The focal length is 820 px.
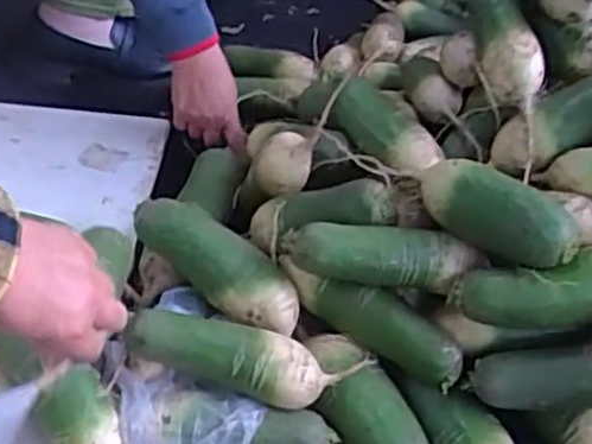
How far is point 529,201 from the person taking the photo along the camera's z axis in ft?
2.251

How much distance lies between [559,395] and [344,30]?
0.774 m

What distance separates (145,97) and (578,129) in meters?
0.620

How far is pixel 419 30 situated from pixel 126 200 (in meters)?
0.605

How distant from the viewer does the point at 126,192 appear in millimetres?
965

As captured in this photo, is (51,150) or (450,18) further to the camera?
(450,18)

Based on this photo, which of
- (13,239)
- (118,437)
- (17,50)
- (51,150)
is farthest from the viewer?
(17,50)

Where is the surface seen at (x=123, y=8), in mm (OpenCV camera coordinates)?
(-233, -289, 1111)

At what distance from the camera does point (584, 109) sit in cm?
77.2

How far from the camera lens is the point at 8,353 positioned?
705mm

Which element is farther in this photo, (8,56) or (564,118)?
(8,56)

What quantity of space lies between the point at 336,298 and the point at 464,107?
0.265 m

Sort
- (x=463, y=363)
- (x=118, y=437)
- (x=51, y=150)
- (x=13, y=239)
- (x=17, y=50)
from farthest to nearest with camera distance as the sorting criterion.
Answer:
(x=17, y=50)
(x=51, y=150)
(x=463, y=363)
(x=118, y=437)
(x=13, y=239)

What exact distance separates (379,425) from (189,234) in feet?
0.808

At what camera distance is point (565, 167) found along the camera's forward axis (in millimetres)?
767

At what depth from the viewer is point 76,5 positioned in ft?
3.593

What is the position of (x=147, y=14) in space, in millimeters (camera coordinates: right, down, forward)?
(-169, -236, 936)

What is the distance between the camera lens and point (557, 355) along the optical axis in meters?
0.712

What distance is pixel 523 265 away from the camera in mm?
697

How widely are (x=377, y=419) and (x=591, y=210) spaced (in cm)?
26.3

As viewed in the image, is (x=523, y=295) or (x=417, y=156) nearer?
(x=523, y=295)

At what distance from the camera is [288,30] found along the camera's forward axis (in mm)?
1305

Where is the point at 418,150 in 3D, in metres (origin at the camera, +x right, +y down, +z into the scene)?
(0.119, -0.070, 0.793)
